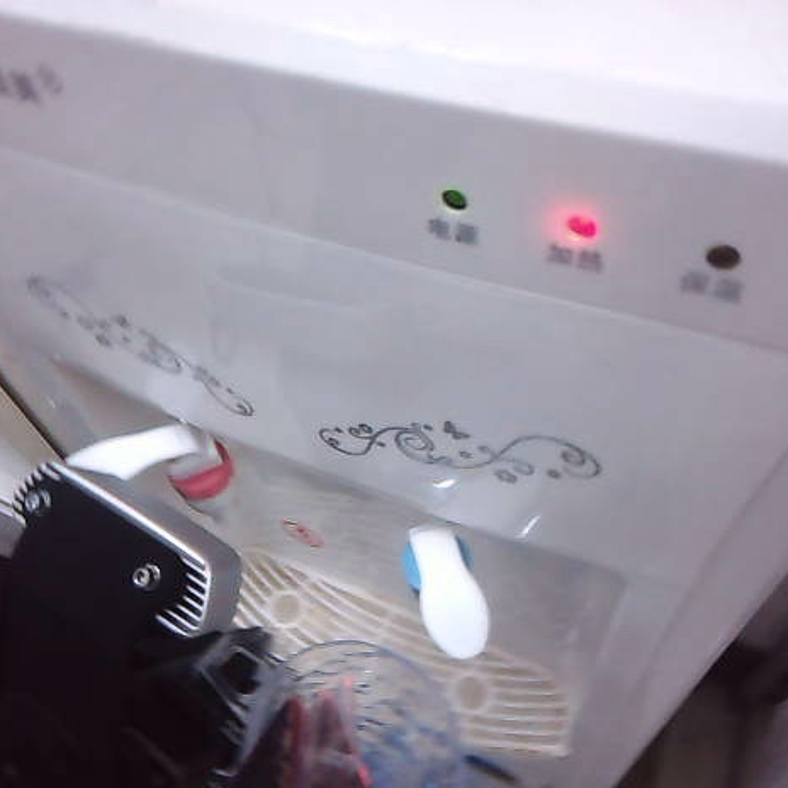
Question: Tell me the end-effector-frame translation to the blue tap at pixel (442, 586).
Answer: 3 centimetres right, 10 centimetres down, 12 centimetres forward

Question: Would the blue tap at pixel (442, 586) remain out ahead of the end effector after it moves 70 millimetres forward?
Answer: Yes

